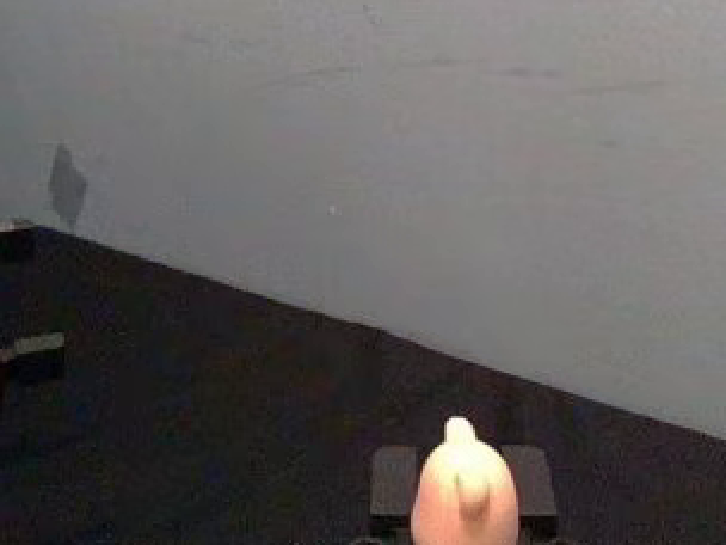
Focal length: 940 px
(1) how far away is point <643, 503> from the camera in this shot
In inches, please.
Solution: 17 in
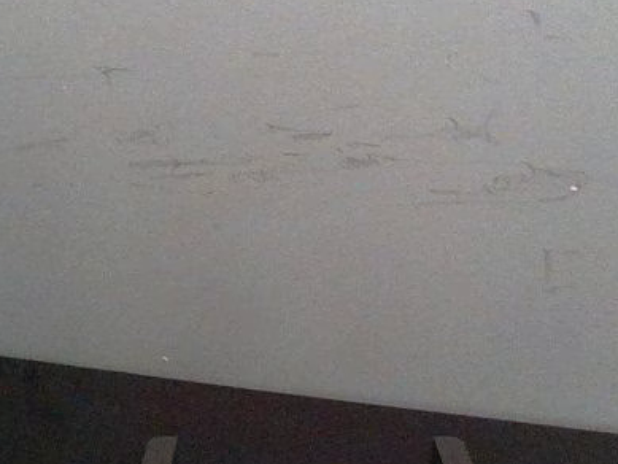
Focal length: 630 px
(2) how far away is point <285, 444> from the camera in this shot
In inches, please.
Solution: 15 in
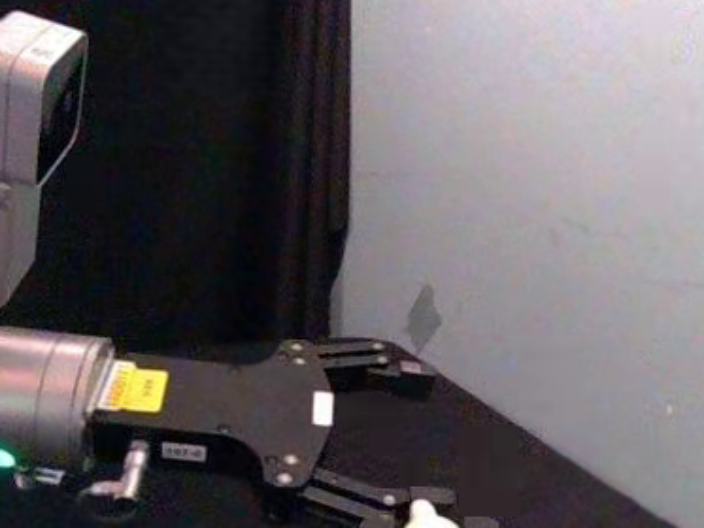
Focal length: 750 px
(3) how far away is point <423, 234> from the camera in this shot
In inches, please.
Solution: 31 in
